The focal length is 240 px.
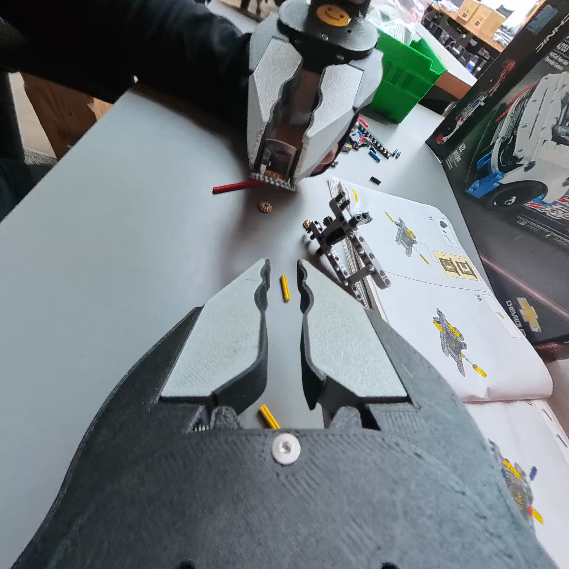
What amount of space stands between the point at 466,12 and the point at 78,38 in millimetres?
3676

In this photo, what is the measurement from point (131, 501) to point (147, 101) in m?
0.345

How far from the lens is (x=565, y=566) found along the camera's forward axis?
0.160m

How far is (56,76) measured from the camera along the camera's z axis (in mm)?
259

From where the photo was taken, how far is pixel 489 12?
2040 mm

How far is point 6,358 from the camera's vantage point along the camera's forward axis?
12.1 centimetres

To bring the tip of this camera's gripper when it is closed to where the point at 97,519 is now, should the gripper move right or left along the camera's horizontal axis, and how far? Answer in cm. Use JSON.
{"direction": "left", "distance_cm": 3.1}

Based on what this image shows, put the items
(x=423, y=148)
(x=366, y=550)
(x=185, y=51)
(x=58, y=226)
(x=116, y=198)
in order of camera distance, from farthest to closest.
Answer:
(x=423, y=148)
(x=185, y=51)
(x=116, y=198)
(x=58, y=226)
(x=366, y=550)

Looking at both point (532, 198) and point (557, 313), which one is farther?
point (532, 198)

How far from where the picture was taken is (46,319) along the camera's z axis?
0.135m

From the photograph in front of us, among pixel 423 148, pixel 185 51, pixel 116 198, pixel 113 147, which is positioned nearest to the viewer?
pixel 116 198

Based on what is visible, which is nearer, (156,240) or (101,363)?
(101,363)

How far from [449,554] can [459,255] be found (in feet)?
1.186

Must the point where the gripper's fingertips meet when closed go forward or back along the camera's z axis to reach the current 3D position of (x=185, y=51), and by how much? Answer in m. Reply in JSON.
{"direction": "forward", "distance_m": 0.087}

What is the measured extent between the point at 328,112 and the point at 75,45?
0.297 metres

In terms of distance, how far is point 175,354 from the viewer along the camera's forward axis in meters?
0.075

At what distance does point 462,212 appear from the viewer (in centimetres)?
39.3

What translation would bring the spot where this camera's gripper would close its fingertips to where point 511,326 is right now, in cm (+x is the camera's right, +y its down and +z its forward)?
(25.0, 6.0, 10.9)

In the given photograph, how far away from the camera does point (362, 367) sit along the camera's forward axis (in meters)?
0.072

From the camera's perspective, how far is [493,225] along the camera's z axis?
1.108 ft

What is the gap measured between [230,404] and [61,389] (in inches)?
4.56

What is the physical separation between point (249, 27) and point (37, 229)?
595 mm

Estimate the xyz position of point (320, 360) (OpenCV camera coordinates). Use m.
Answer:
(0.011, 0.023, 0.074)

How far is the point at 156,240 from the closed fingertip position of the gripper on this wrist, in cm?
10.4

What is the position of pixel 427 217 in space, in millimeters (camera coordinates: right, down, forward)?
(208, -98, 346)

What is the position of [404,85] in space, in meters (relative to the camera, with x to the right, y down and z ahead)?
(0.222, -0.369, 0.442)
